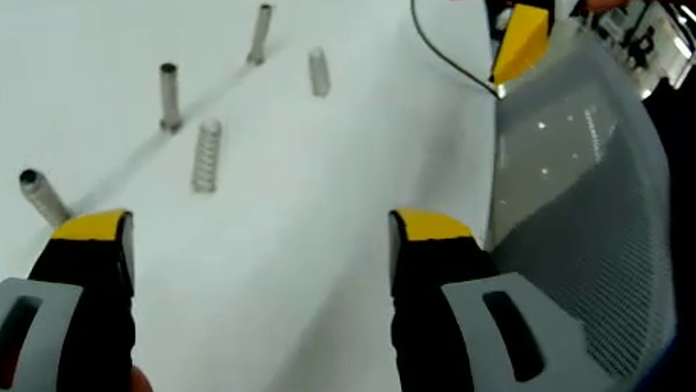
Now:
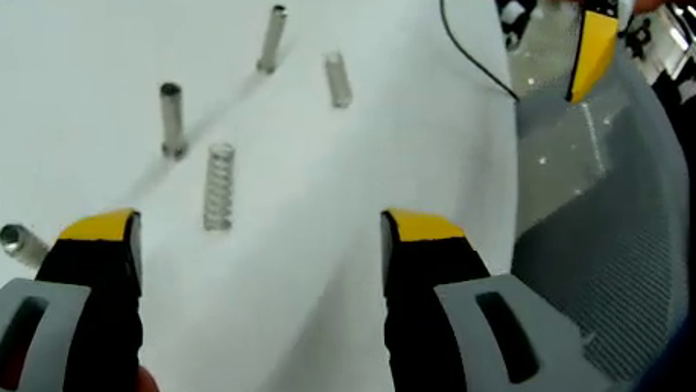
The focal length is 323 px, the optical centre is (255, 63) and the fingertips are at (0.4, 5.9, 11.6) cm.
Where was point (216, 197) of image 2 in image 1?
[205, 165]
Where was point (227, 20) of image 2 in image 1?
[222, 18]
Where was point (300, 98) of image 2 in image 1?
[285, 86]
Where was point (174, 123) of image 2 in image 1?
[170, 99]
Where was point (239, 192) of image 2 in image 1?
[225, 162]
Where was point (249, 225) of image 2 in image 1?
[233, 190]
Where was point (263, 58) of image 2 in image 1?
[252, 51]
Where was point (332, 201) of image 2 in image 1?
[308, 176]
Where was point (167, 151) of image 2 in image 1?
[165, 126]
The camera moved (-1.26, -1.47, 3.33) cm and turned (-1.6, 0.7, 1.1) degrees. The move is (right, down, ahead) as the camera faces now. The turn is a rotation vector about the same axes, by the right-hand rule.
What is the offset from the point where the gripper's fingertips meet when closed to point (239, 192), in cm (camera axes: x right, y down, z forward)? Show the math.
In image 1: (225, 162)
Lens distortion: too large to triangulate
Depth by eye ≈ 18.3 cm
Right of the camera ≈ -1.0 cm
Down from the camera ≈ 7.7 cm
From the fingertips = (right, down, depth) - fingertips = (-1.0, 7.7, 18.3) - (0.4, 5.9, 11.6) = (-1.4, 1.8, 6.7) cm
Between the fingers? no
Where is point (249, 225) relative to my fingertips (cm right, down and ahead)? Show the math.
In image 1: (233, 190)
Lens distortion: too large to triangulate
Depth by eye ≈ 16.8 cm
Right of the camera ≈ -0.3 cm
Down from the camera ≈ 9.3 cm
From the fingertips = (right, down, depth) - fingertips = (-0.3, 9.3, 16.8) - (0.4, 5.9, 11.6) = (-0.7, 3.4, 5.2) cm
Between the fingers? no
